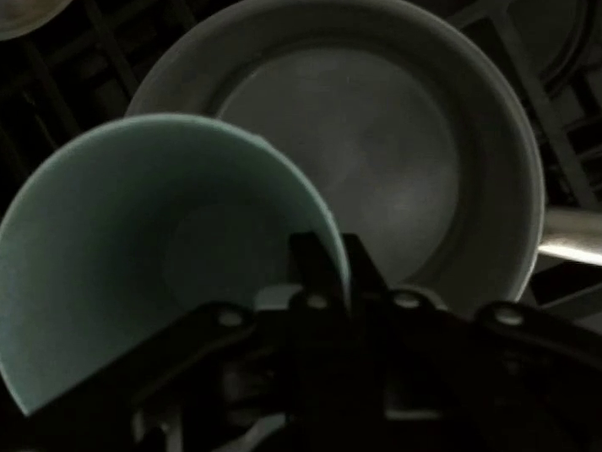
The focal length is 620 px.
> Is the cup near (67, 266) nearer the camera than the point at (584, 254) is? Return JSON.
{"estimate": true}
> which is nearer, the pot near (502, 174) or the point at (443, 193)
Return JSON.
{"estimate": "pot near (502, 174)"}
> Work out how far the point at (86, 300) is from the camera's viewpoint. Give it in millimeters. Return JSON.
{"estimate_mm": 201}
